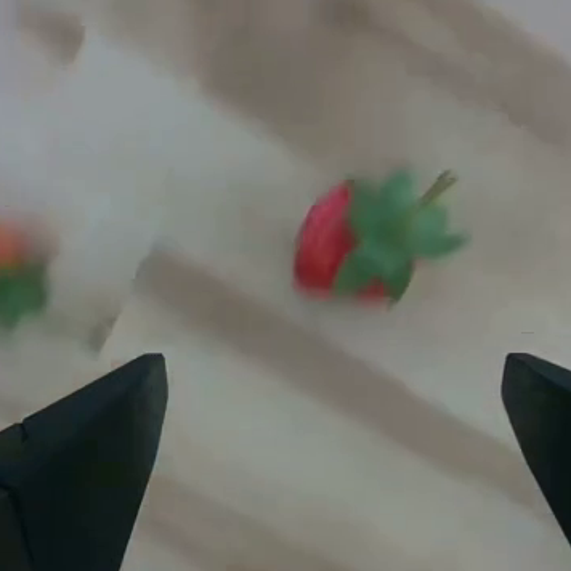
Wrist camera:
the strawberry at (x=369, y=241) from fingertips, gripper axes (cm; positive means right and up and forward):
[0.6, 2.1, 2.7]
